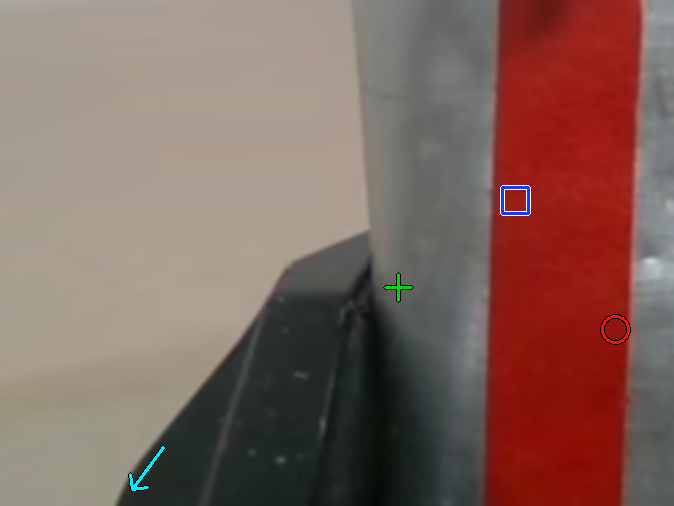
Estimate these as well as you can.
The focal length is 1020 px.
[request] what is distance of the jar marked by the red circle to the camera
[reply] 6.5 centimetres or so.
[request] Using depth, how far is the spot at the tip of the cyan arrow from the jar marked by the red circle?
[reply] Roughly 3.2 centimetres in a straight line.
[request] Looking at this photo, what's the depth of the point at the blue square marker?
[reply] Approximately 6.6 centimetres.
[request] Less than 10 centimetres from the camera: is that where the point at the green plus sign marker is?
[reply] Yes
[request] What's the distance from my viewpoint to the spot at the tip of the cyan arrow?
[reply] It's 6.6 centimetres away.
